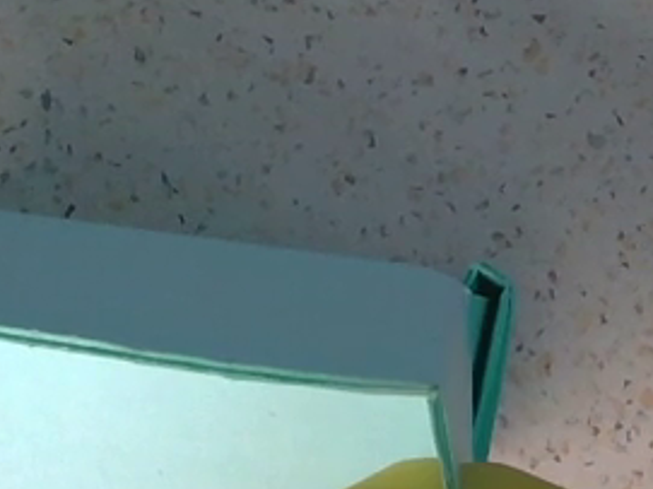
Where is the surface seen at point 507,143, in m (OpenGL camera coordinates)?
(0.042, 0.024, -0.216)

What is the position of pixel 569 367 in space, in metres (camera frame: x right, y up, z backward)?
(0.054, -0.027, -0.209)

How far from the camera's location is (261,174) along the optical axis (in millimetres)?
231

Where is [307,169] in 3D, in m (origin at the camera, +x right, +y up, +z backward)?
(-0.004, 0.018, -0.228)

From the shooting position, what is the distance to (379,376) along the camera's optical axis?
3.79 inches

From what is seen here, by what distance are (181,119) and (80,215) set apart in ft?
0.112

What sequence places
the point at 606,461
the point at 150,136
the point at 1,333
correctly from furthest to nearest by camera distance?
the point at 150,136
the point at 606,461
the point at 1,333

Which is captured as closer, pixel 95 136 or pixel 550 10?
pixel 550 10

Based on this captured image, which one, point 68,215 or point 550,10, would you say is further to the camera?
point 68,215

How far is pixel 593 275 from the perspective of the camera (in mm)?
209

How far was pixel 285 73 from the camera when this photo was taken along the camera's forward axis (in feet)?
0.760

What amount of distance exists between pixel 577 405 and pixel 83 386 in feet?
0.415

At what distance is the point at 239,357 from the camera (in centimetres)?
9.9

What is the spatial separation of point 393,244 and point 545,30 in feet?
0.204

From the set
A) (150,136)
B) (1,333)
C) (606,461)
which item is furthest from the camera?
(150,136)

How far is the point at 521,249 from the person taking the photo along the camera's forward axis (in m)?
0.214

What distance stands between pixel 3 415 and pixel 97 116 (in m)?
0.134

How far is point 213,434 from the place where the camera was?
0.376ft

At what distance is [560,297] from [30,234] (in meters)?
0.128

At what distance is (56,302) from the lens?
108 mm

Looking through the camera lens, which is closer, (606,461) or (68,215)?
(606,461)

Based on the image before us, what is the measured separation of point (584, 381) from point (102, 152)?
12.9cm

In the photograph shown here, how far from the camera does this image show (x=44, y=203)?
24.4cm
